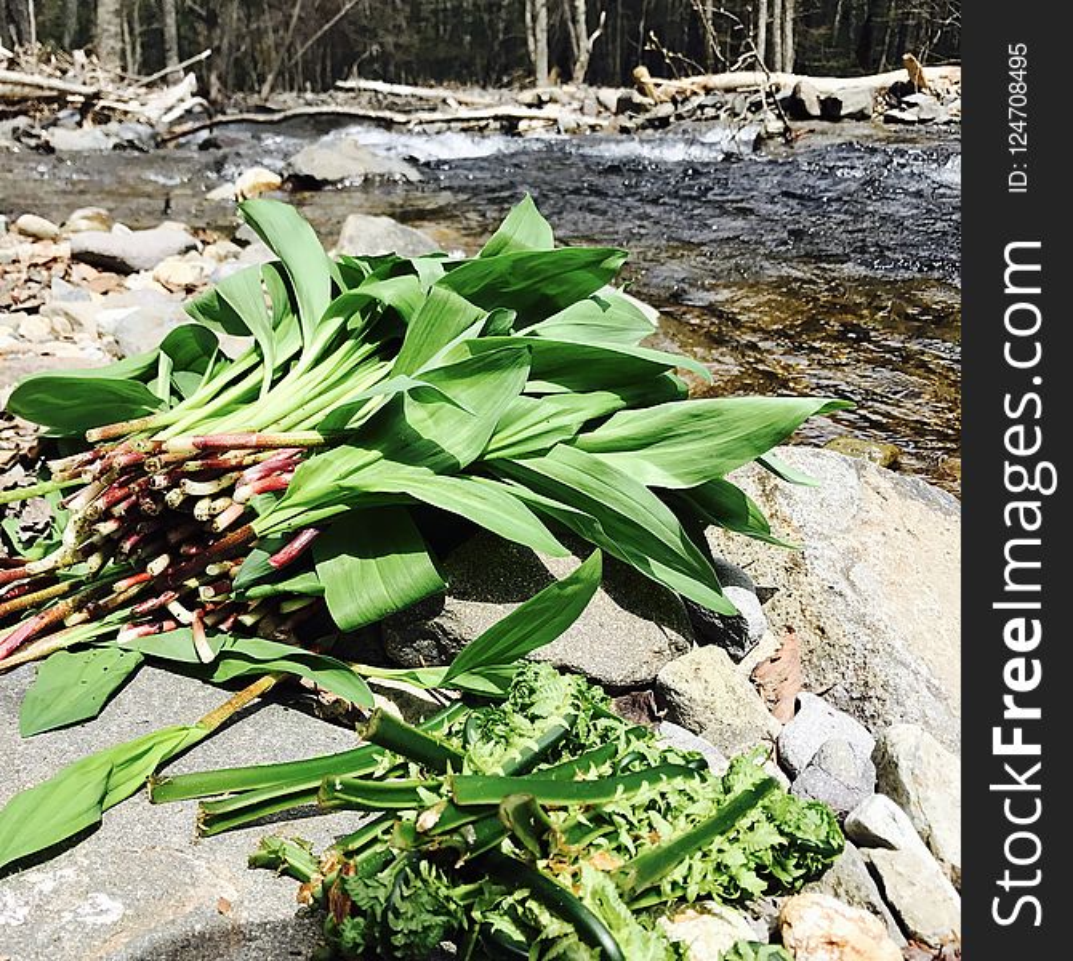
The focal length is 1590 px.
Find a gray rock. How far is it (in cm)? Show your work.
Location: (514, 577)
Edge pixels: (389, 619), (687, 631)
Span in pixels = √((687 - 389)² + (631 - 619)²) = 298 px
True span ≈ 15.4 cm
Depth = focal length · true span / span in pixels = 1590 · 15.4 / 298 = 82.2 cm
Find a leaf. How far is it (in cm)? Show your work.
Location: (697, 436)
Edge pixels: (578, 449), (844, 404)
Span in pixels = √((844 - 578)² + (449 - 404)²) = 270 px
True span ≈ 13.8 cm
Depth = focal length · true span / span in pixels = 1590 · 13.8 / 270 = 81.3 cm
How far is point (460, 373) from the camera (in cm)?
78.7
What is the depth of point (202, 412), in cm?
83.1
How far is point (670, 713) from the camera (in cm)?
82.7
